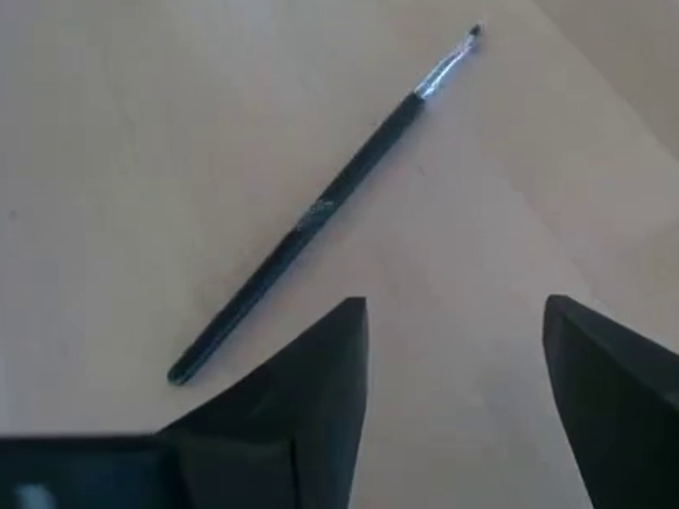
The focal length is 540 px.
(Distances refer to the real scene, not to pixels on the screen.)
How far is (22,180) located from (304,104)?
0.262 feet

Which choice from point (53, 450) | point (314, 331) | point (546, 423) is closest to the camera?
point (53, 450)

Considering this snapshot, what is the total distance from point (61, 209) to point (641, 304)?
151mm

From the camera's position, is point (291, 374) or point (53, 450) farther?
point (291, 374)

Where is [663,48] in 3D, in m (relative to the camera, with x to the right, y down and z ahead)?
(0.103, -0.065, 0.158)

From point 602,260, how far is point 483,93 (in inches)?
2.40

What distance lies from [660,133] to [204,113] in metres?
0.13

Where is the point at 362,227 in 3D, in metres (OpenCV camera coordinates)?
(0.006, -0.007, 0.141)

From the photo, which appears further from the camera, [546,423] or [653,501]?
[546,423]

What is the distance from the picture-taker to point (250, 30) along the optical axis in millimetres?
176

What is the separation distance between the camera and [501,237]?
0.445 feet

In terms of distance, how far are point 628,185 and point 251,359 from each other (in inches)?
4.24

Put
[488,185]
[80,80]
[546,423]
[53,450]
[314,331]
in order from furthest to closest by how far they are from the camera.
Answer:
[80,80]
[488,185]
[546,423]
[314,331]
[53,450]

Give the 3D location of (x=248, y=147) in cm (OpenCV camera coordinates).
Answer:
(-2.5, -3.0, 15.5)

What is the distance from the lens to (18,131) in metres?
0.17

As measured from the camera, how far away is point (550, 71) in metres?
0.16

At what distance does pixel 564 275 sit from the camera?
12.9 cm

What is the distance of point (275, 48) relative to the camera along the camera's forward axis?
0.17 m

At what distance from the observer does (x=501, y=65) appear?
0.526ft

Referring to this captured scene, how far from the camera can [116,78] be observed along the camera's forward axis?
6.73 inches

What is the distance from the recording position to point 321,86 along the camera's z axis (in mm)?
163

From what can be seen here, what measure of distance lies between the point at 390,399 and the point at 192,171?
8.2cm

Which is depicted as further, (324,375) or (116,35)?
(116,35)
